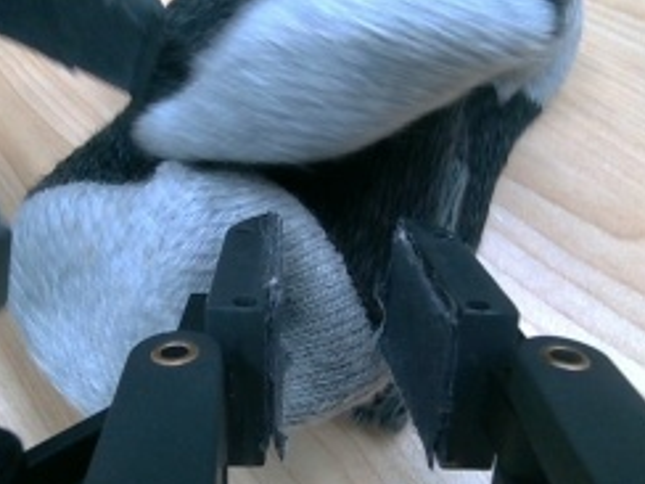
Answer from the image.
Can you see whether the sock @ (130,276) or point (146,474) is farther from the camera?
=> the sock @ (130,276)
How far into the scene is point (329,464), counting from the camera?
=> 14.6 centimetres
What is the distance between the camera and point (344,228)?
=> 13.8 centimetres
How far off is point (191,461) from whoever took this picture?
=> 5.4 centimetres
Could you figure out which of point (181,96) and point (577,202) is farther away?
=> point (577,202)
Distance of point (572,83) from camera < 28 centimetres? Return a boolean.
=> true
